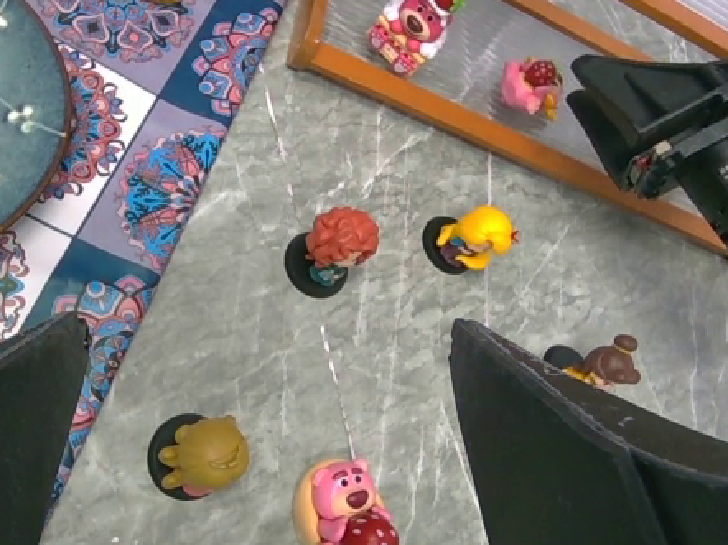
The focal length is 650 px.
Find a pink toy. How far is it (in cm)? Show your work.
Position in the image: (531, 86)
Edge pixels: (503, 78), (561, 93)
Size in the image = √((561 - 503)² + (93 - 78)²) = 60 px
True size ≈ 5.0 cm
Depth = focal length · true size / size in the image = 650 · 5.0 / 60 = 54.2 cm
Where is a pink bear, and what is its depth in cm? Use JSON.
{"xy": [345, 488], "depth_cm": 35.9}
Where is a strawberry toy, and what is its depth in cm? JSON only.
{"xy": [369, 542], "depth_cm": 33.8}
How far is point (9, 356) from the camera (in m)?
0.111
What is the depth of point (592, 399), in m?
0.095
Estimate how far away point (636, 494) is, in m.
0.068
